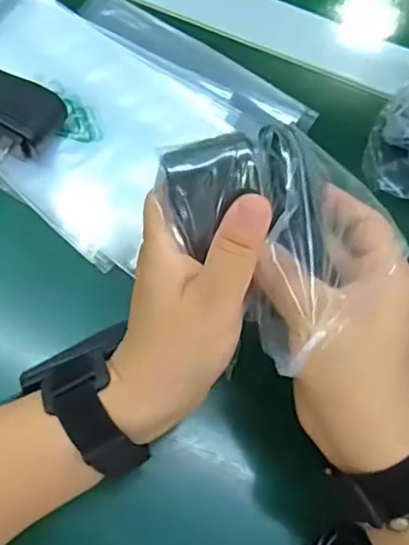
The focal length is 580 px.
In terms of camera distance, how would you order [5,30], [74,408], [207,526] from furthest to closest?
[5,30] > [207,526] > [74,408]

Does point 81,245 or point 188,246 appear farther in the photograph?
point 81,245

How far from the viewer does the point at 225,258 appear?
26.0cm

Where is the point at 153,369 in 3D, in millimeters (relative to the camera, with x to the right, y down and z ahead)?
(-24, 44, 262)

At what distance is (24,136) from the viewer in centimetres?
36.5

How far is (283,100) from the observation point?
0.44m

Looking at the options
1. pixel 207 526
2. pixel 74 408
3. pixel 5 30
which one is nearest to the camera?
pixel 74 408

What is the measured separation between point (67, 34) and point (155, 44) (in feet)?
0.22

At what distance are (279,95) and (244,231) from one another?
0.715 ft

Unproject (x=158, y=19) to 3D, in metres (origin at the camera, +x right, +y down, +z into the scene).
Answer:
(-0.038, -0.200, 0.451)

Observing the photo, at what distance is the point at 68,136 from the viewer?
0.40m

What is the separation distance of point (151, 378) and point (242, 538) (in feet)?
0.57

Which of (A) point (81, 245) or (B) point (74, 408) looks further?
(A) point (81, 245)

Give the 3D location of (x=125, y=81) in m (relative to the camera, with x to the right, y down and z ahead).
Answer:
(-0.061, -0.143, 0.422)

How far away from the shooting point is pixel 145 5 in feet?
1.48

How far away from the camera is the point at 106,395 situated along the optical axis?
263 mm

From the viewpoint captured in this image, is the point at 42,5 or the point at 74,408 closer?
the point at 74,408

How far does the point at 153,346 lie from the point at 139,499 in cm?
16.6

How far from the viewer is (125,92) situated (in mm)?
419

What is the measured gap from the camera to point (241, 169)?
0.26 meters

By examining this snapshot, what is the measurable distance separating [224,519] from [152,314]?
186mm

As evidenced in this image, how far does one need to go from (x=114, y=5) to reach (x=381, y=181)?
0.24 m

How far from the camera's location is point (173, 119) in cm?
41.5
